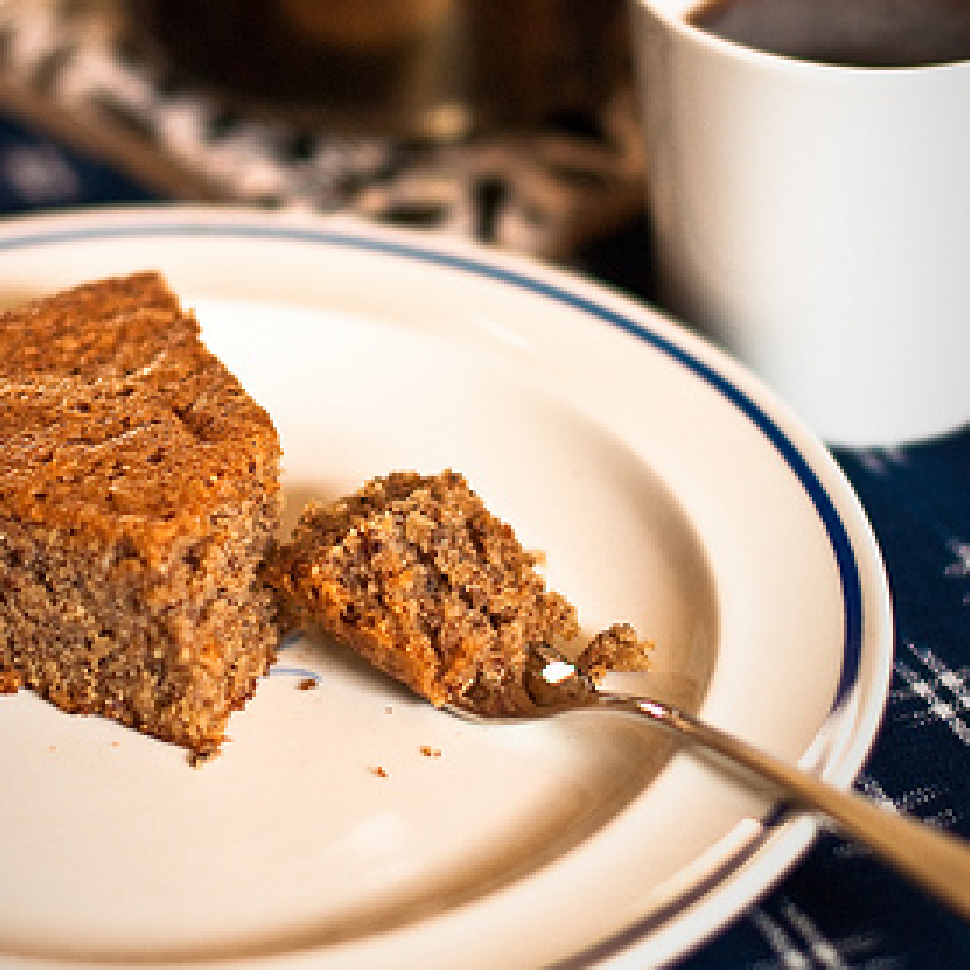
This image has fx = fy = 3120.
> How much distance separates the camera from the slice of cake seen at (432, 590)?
It's roughly 45 cm from the lens.
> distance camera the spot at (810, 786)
Estimated at 41 cm.
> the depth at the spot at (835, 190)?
48 cm or so.
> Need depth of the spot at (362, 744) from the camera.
Roughly 44 cm.
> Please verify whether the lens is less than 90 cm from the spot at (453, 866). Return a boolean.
true
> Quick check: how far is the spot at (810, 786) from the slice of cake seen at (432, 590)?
Somewhere around 7 cm.
